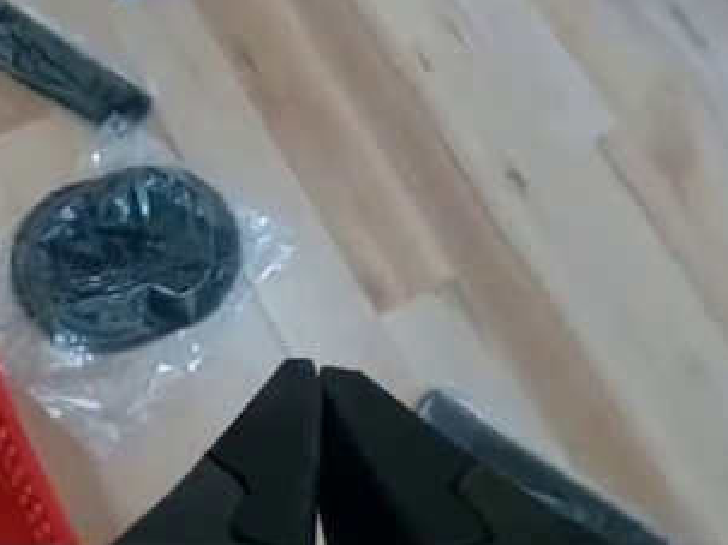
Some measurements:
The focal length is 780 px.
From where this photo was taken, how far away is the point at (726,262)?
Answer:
About 423 mm.
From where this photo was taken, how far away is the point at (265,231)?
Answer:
About 347 mm.
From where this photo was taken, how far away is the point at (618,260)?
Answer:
About 403 mm.
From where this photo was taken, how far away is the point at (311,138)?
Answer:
About 369 mm.
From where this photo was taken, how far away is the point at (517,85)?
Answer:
About 418 mm.
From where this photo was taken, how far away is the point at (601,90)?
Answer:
About 434 mm.
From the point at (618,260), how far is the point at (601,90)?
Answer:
About 96 mm.
